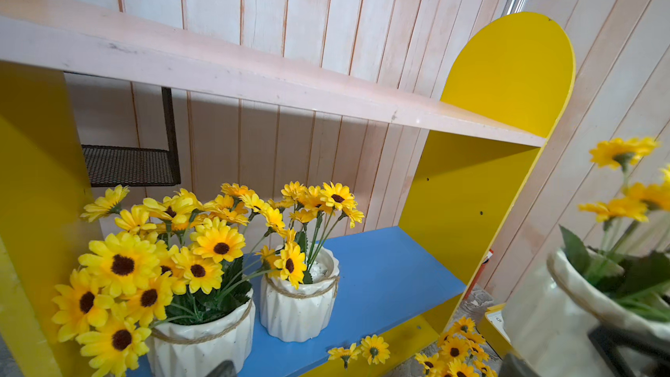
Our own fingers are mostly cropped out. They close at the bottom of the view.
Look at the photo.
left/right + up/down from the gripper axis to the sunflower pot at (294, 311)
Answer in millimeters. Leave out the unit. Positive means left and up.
(+79, -125)
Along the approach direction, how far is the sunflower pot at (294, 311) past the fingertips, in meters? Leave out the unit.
0.150
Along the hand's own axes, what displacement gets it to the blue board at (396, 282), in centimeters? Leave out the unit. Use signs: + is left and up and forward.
(-4.8, -20.2, +28.8)
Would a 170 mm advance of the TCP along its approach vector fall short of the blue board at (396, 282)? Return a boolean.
true
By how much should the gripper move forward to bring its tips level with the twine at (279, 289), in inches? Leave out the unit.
6.1
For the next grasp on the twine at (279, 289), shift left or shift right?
left
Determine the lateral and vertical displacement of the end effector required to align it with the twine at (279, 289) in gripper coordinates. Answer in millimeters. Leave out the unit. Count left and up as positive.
(+94, -102)
